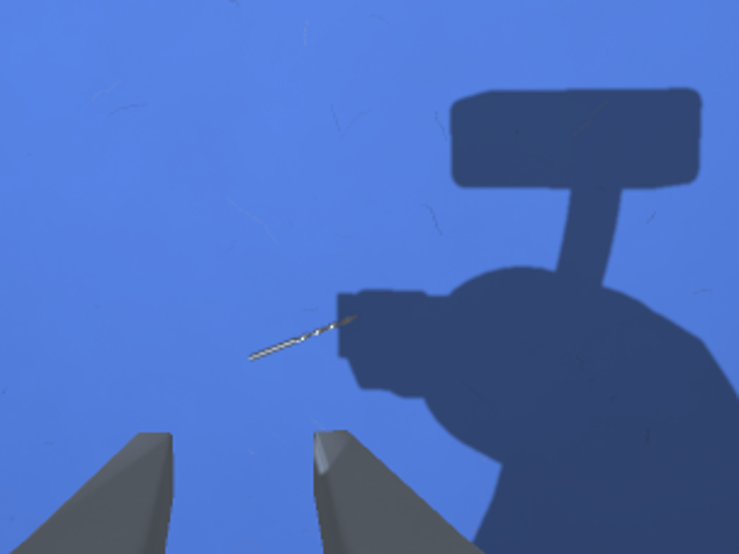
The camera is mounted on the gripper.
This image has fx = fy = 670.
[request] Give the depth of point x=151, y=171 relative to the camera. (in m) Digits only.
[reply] 0.305
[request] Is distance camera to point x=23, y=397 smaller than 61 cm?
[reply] Yes
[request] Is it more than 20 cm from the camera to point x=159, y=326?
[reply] Yes
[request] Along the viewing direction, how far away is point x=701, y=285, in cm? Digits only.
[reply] 31.7
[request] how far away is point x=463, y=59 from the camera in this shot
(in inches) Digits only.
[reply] 11.3
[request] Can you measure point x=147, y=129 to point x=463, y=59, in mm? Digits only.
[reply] 144
